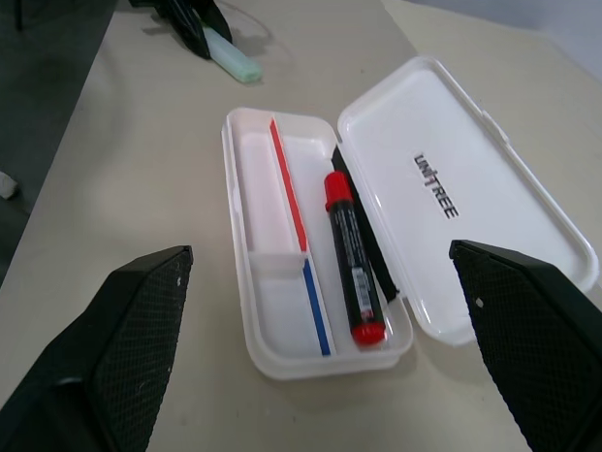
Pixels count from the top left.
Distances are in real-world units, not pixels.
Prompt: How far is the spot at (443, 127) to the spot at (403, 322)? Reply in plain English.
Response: The 3D distance between the spot at (443, 127) and the spot at (403, 322) comes to 12.9 centimetres.

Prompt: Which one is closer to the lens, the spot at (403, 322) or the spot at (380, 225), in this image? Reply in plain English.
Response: Comparing the spot at (403, 322) with the spot at (380, 225), the nearer to the camera is the spot at (403, 322).

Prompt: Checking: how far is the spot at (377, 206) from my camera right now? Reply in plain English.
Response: The estimated depth of the spot at (377, 206) from the camera is 26.3 centimetres.

